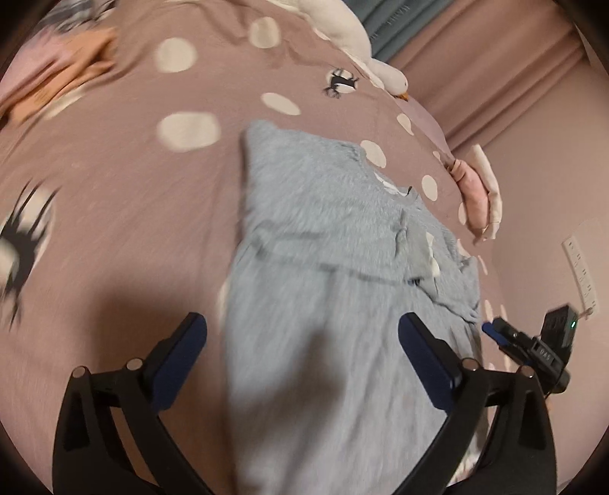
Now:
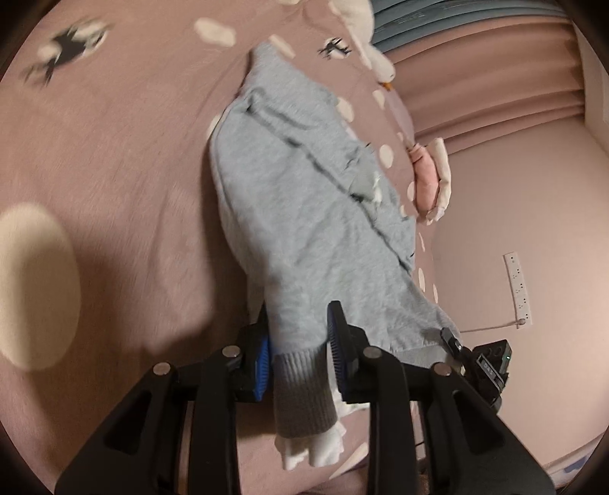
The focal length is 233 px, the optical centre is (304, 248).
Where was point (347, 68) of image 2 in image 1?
[361, 101]
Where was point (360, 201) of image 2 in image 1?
[417, 283]
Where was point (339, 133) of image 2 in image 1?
[378, 202]
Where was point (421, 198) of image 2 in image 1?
[473, 217]
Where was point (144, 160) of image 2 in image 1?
hidden
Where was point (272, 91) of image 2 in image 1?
[284, 201]
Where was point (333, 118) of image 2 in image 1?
[367, 182]
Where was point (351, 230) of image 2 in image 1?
hidden
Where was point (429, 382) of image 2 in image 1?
on the gripper
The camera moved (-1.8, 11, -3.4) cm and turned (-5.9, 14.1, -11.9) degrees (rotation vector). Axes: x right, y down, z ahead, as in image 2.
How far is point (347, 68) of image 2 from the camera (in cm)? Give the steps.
Same point in image 1: (361, 101)
Lens distortion: too large to triangulate
Depth ≈ 44.2 cm
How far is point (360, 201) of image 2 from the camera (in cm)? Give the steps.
Same point in image 1: (417, 283)
Lens distortion: too large to triangulate
Depth ≈ 34.4 cm
